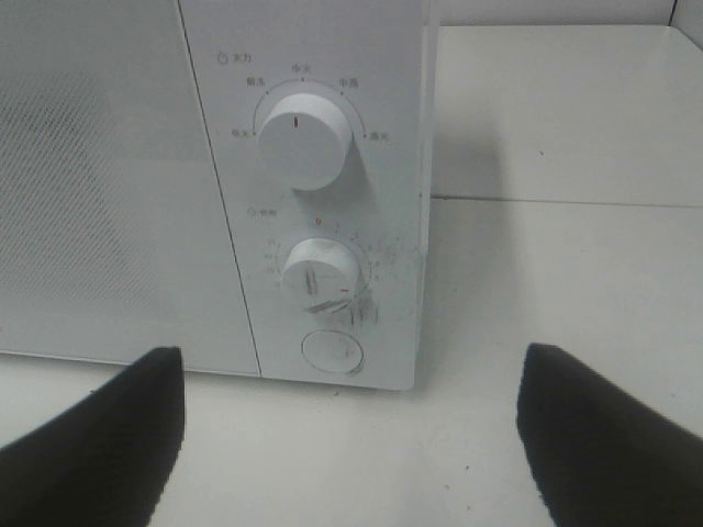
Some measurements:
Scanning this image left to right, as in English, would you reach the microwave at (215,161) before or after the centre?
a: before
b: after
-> a
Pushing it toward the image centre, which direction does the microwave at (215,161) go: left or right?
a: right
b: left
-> a
